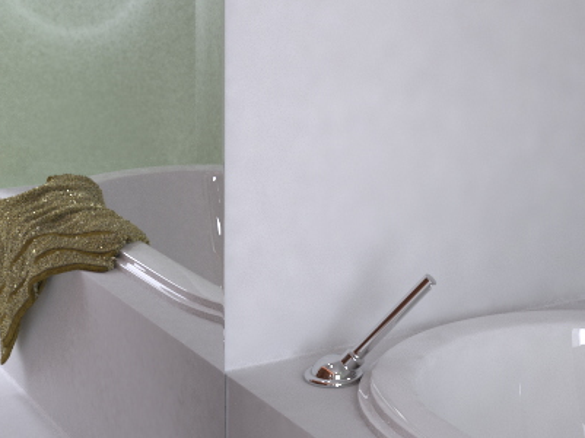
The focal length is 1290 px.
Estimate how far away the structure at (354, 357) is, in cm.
239.1
